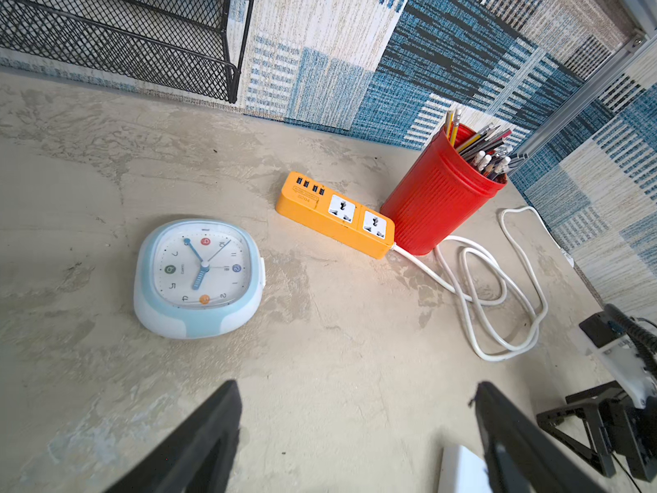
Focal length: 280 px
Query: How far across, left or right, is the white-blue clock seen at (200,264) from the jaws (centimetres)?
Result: 13.5 cm left
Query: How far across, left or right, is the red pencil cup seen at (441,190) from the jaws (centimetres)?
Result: 10.0 cm right
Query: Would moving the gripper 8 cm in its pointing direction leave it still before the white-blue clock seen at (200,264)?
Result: yes
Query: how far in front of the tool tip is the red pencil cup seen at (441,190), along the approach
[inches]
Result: about 10.8 in
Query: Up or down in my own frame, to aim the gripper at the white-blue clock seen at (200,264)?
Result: down
